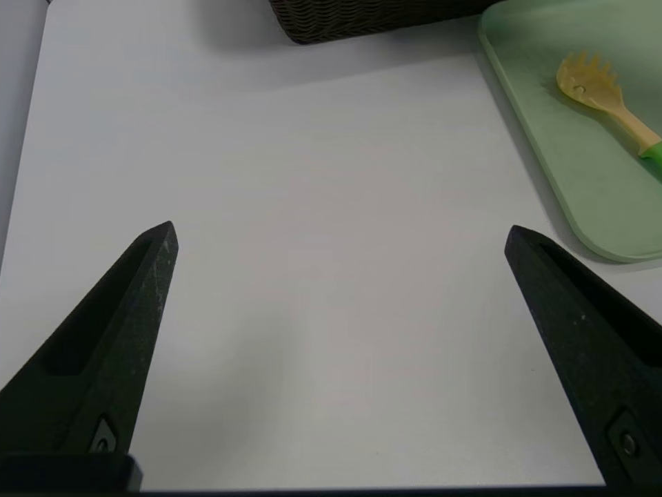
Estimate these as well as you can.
From the camera, how far is the point at <243, 238>?
(a) 13.2 in
(b) 28.0 in
(c) 59.4 in
Answer:
(a) 13.2 in
Quick one: depth of the point at <610, 224>?
(a) 12.6 in
(b) 54.7 in
(c) 26.3 in
Answer:
(a) 12.6 in
From this vantage point, how far off is the point at <95, 112>?
(a) 16.0 in
(b) 31.3 in
Answer:
(a) 16.0 in
Out of the point at <103, 312> and the point at <640, 83>, which one is the farther away?
(a) the point at <640, 83>
(b) the point at <103, 312>
Answer:
(a) the point at <640, 83>
How do the point at <442, 248> and the point at <511, 437> compare, which is closer to the camera?
(a) the point at <442, 248>
(b) the point at <511, 437>
Answer:
(b) the point at <511, 437>
